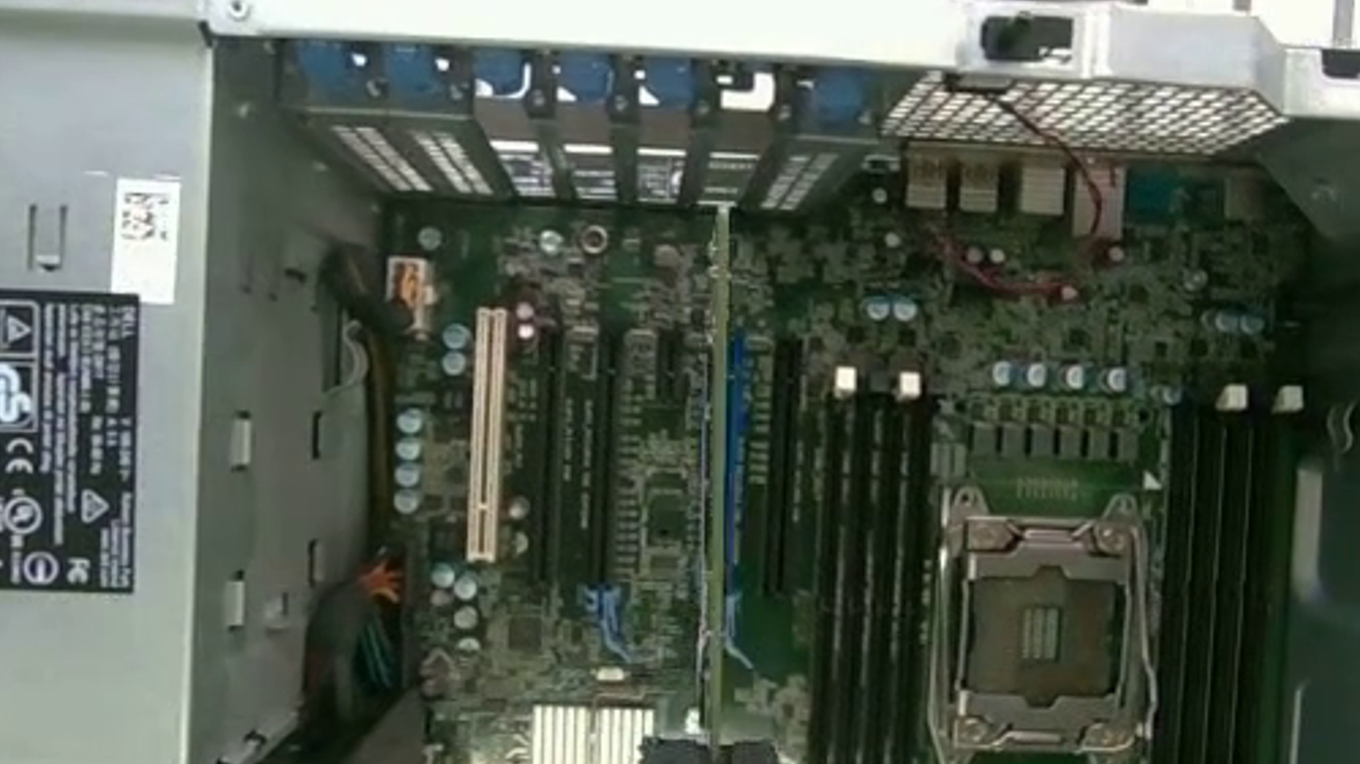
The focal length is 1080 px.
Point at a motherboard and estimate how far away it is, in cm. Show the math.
Position in the image: (896, 485)
Edges: (389, 507), (1279, 560)
Size in pixels = √((1279 − 389)² + (560 − 507)²) = 892 px
Physical size ≈ 31.5 cm
Distance = focal length × physical size / size in pixels = 1080 × 31.5 / 892 = 38.1 cm
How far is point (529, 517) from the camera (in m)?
0.37
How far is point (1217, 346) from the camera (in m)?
0.38
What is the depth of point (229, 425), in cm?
24.6
